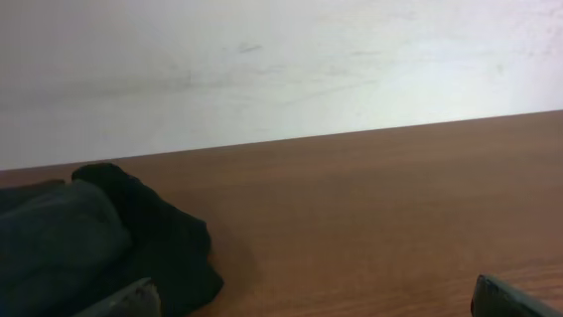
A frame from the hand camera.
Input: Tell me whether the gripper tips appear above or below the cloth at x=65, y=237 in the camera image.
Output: below
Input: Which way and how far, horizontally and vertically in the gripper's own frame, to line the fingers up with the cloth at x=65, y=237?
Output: left by 0.191 m, then down by 0.073 m
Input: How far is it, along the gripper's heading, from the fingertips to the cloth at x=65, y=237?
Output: 0.126 m
